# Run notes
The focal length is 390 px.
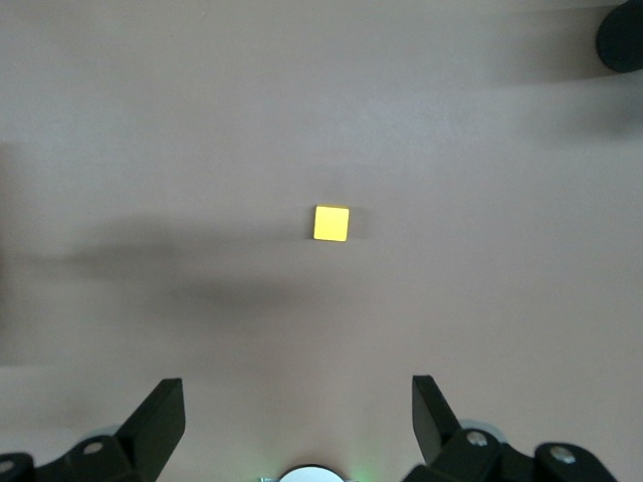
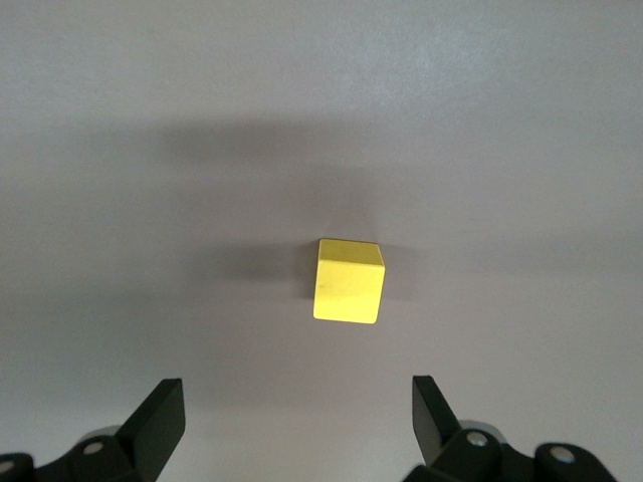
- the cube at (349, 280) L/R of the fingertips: Right
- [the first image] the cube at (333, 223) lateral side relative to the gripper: Right
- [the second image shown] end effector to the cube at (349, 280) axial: 120 millimetres
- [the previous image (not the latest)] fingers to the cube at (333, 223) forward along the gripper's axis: 423 millimetres
